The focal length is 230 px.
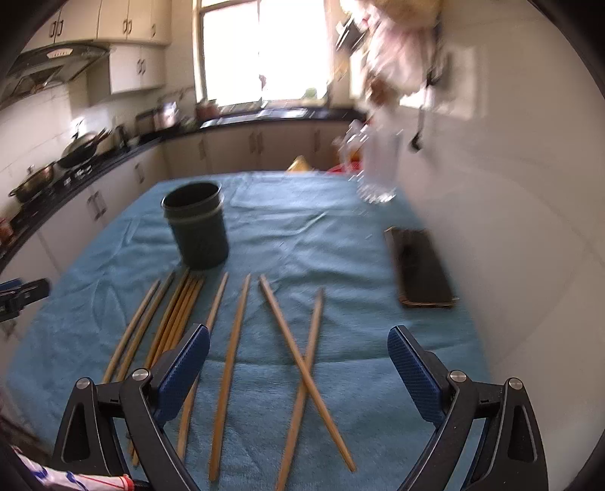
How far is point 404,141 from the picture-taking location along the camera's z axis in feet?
2.291

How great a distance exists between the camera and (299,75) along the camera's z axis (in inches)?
59.32

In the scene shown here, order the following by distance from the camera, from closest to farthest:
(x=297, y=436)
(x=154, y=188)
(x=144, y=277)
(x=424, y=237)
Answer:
1. (x=297, y=436)
2. (x=144, y=277)
3. (x=424, y=237)
4. (x=154, y=188)

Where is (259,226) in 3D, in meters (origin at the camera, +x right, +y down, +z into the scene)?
(-0.066, -0.059, 0.387)

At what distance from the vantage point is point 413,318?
0.771 ft

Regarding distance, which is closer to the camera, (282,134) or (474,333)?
(474,333)

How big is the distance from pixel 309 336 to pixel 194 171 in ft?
5.487

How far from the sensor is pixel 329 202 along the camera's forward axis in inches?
17.56

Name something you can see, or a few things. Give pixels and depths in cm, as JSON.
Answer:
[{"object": "holder", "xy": [197, 227], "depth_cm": 26.1}, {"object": "chopsticks", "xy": [233, 343], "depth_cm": 21.9}]

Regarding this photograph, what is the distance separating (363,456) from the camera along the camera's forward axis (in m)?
0.131

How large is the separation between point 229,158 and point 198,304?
1.448 m

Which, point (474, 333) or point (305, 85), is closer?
point (474, 333)

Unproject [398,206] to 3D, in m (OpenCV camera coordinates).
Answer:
(0.204, -0.111, 0.435)

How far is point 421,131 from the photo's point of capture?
0.537 metres

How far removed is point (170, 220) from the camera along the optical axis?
0.254 m

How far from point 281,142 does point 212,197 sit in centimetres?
129.5

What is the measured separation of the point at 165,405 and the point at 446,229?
0.599m

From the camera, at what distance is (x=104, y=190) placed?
2.893 feet
